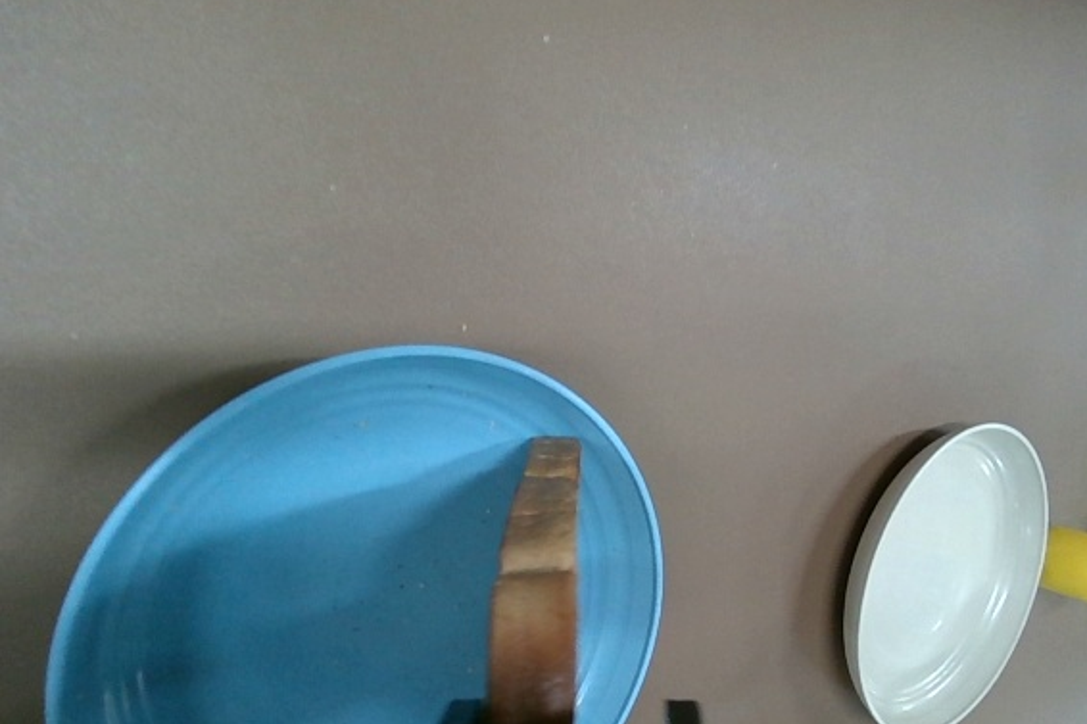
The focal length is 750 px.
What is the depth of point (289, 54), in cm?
21.3
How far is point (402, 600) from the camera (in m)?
0.259
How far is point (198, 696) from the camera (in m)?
0.227
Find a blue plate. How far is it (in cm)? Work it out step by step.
Position in the image: (275, 619)
Opposite edges: (55, 640), (659, 538)
Span in the image = sqrt((659 - 55)^2 + (640 - 538)^2) = 613 px
Real span: about 19.4 cm
Distance from the camera = focal length * real span / span in the image = 750 * 19.4 / 613 = 23.7 cm
